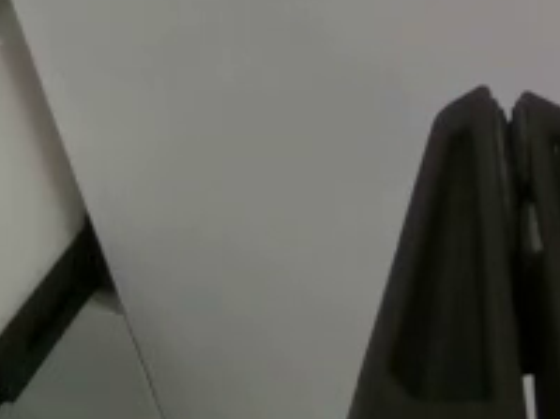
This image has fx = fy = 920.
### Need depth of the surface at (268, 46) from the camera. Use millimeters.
around 374 mm

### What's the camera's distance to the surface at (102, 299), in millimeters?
around 546 mm

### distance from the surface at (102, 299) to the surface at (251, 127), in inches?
around 7.2 in

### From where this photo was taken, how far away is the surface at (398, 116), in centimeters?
around 37.1 cm

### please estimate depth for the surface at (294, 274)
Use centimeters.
around 46.3 cm

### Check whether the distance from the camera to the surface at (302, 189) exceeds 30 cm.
yes

